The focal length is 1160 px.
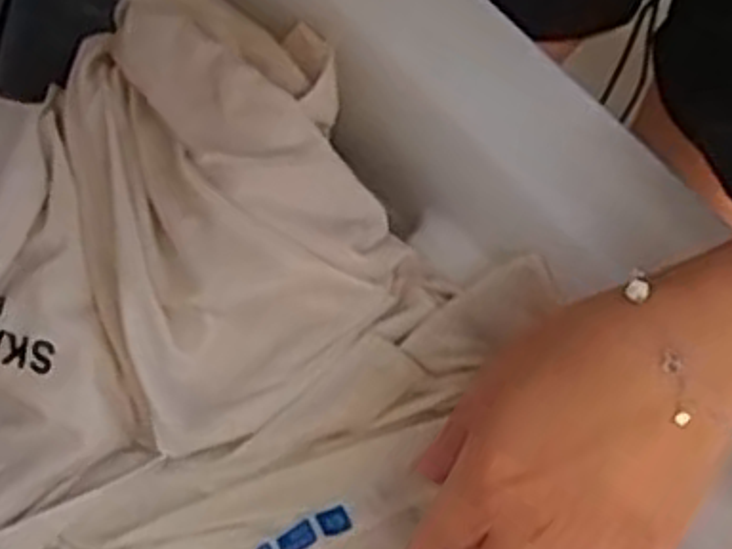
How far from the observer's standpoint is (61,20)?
0.578m

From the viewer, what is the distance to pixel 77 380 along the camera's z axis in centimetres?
46.1

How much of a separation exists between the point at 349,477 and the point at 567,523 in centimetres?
11.0

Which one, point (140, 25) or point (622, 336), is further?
point (140, 25)

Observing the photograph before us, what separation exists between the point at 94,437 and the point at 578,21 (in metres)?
0.396

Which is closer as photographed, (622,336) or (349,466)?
(622,336)

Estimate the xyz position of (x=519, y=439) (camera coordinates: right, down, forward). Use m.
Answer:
(0.048, 0.052, 0.367)

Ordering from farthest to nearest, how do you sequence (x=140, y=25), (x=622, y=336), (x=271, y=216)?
(x=140, y=25)
(x=271, y=216)
(x=622, y=336)

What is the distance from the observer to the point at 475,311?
1.514ft

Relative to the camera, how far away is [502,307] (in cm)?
46.0

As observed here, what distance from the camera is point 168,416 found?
0.449m

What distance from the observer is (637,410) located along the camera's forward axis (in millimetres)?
358

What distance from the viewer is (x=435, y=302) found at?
0.465 m

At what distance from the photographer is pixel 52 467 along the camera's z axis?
1.493 ft

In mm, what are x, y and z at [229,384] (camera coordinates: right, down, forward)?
(-55, 44, 458)

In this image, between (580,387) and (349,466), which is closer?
(580,387)

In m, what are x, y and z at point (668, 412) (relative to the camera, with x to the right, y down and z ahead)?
(0.090, 0.042, 0.356)

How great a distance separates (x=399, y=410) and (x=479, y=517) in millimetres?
81

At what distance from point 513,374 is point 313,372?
0.098m

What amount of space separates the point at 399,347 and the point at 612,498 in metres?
0.116

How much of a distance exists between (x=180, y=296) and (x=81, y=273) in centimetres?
4.6

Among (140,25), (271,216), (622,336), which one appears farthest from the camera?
(140,25)

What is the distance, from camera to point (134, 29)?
485 millimetres
